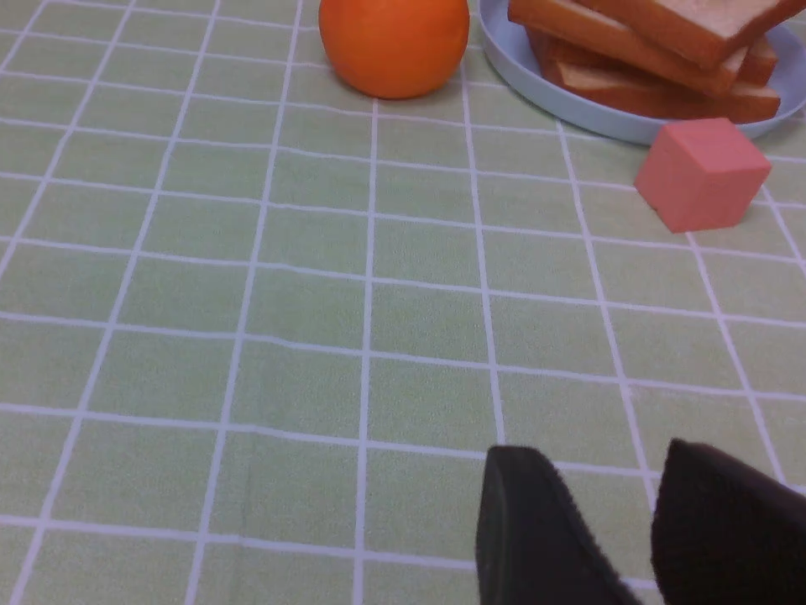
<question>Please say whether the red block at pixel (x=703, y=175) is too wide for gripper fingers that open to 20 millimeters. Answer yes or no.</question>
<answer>yes</answer>
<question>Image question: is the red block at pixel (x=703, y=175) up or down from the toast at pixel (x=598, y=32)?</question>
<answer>down</answer>
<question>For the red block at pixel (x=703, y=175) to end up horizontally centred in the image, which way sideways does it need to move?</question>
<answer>left</answer>
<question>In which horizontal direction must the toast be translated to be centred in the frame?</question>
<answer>left</answer>
